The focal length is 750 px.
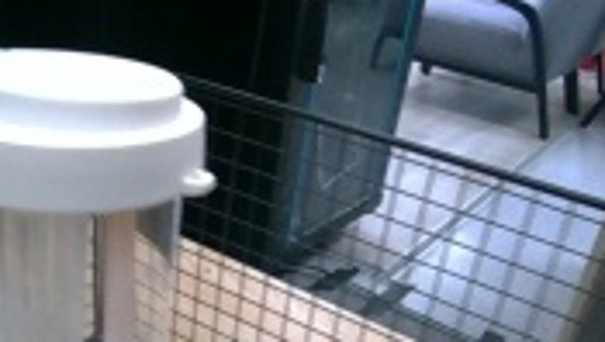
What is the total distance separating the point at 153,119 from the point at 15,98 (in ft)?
0.13

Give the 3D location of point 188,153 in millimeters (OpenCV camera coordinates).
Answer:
(-35, -5, 227)

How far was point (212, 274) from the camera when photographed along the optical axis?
1.639 feet

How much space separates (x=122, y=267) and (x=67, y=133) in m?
0.05

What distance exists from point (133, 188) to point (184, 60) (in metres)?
1.28

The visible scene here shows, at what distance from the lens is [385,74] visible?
194.9 centimetres

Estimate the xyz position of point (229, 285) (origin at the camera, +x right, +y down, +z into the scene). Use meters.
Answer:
(-0.048, 0.075, 0.488)

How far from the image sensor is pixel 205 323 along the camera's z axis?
0.44 meters

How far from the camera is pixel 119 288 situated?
0.754 ft

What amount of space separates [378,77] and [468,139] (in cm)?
126.2

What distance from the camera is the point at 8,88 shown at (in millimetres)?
208

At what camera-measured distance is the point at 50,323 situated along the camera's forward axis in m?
0.23

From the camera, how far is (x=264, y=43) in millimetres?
1425

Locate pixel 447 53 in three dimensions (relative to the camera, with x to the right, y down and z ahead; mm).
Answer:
(616, -497, 3400)

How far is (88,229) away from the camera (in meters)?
0.22

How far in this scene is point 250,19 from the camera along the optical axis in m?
1.38

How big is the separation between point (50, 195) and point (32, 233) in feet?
0.05
